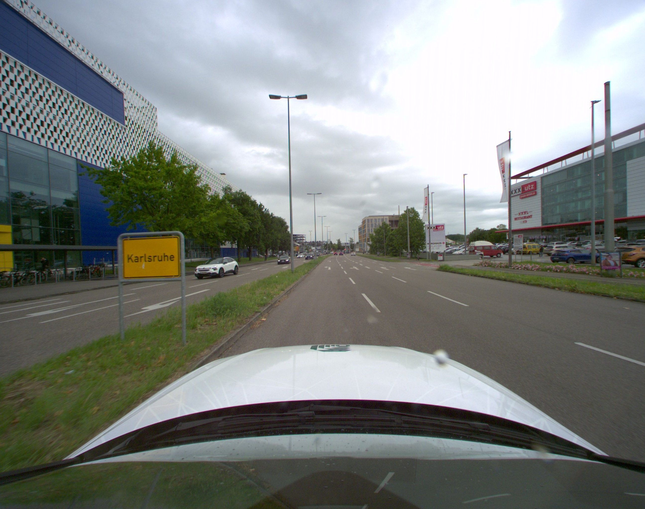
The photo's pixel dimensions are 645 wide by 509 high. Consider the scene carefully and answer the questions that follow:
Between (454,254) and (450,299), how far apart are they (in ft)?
126

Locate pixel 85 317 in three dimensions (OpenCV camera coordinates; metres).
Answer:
(-6.23, 1.64, 6.23)

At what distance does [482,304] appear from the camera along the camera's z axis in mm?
7245

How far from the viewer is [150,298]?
8999 mm

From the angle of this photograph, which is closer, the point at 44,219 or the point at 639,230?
the point at 44,219

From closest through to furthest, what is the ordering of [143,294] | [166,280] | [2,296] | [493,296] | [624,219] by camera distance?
[493,296]
[143,294]
[2,296]
[166,280]
[624,219]

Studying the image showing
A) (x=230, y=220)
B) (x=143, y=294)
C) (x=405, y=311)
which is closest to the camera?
(x=405, y=311)

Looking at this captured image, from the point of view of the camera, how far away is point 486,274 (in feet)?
49.9

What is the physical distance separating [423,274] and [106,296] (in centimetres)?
1806

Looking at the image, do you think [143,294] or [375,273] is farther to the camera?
[375,273]

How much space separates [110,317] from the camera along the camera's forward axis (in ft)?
20.0

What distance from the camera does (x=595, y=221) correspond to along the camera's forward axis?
62.3 meters

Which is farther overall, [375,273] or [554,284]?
[375,273]

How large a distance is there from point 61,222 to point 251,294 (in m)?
59.9

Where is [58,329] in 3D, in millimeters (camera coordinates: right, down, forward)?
(-5605, 1587, 5036)

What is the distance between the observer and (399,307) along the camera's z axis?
6873 mm

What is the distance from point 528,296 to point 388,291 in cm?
475

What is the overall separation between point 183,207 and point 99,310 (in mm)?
24194

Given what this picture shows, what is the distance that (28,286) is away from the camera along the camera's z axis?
611 inches

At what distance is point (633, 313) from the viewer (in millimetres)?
6108

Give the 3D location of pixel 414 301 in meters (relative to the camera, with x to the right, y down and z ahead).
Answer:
(2.84, 1.53, 7.81)

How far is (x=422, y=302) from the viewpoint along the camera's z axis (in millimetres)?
7639

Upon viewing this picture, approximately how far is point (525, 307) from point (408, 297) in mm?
3215
